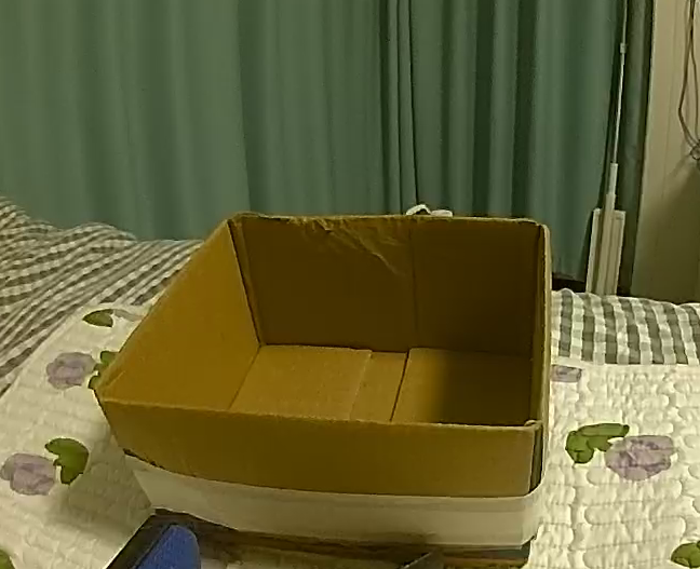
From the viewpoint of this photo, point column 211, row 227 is 1.61 m away.
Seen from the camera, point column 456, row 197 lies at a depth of 2.35 m.
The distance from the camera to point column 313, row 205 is 2.02 m.
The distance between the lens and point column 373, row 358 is 0.47 m.
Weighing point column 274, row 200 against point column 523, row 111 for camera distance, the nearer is point column 274, row 200.
